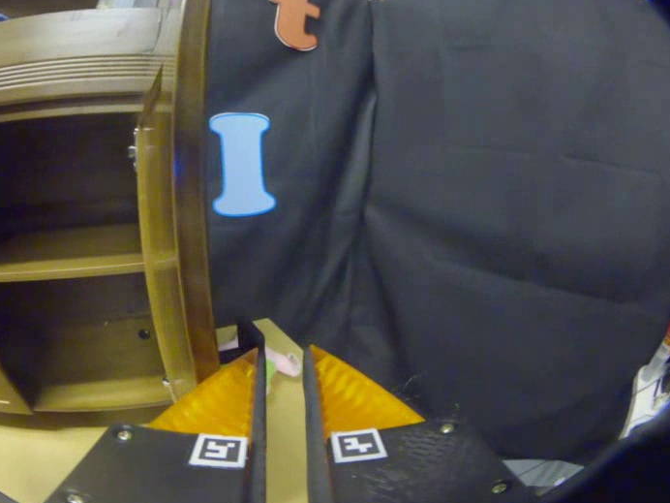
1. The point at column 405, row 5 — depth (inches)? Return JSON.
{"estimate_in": 31.0}
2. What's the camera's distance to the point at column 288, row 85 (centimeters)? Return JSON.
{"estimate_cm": 82.4}
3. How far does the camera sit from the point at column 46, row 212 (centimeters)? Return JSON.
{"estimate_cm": 40.3}
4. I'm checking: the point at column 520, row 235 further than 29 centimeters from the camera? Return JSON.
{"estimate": true}
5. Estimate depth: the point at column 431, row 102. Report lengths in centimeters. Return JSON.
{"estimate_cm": 82.8}
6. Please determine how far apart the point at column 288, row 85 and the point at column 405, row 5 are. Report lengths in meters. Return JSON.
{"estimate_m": 0.634}
